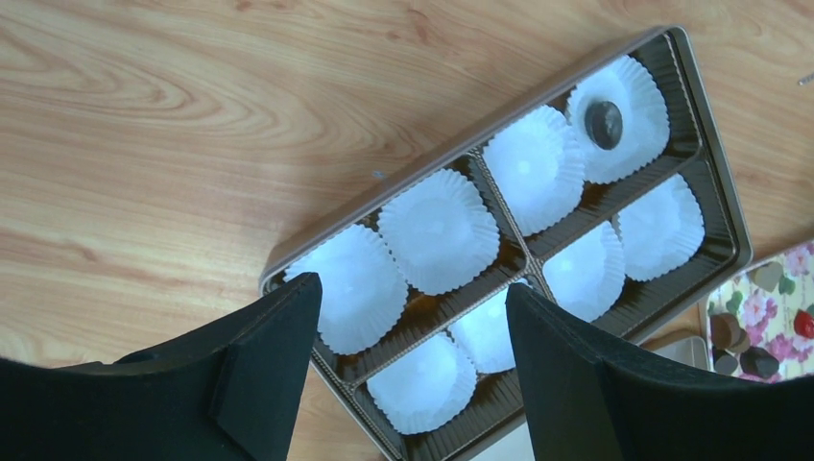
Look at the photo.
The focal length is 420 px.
A person stands in front of the camera, facing it. Which of their hands, right or left, is farther from the flower-print tray at pixel 764,309?

right

To slide the flower-print tray at pixel 764,309 away from the centre of the photo, which side of it should I push, left or right?

left

